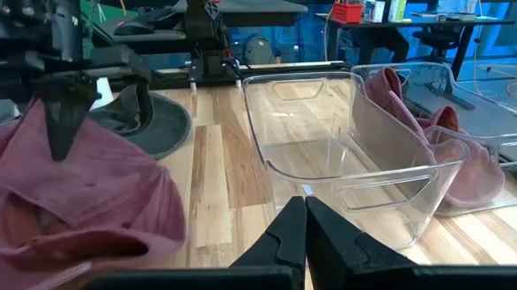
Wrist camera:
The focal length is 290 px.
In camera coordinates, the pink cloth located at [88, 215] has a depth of 26.8 cm.
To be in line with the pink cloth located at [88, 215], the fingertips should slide 19.2 cm left.
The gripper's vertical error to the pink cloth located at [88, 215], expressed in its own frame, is 9.0 cm down.
